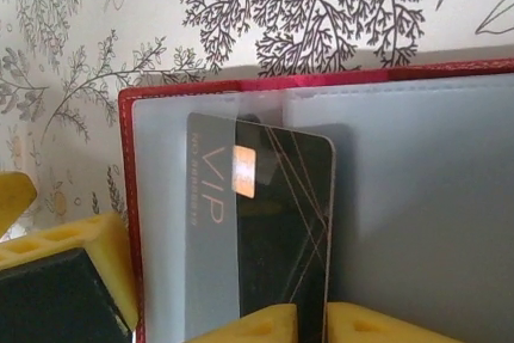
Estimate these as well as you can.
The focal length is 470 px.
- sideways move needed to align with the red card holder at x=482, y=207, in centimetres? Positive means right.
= 2.9
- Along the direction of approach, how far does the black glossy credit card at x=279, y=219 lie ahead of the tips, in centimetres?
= 2.0
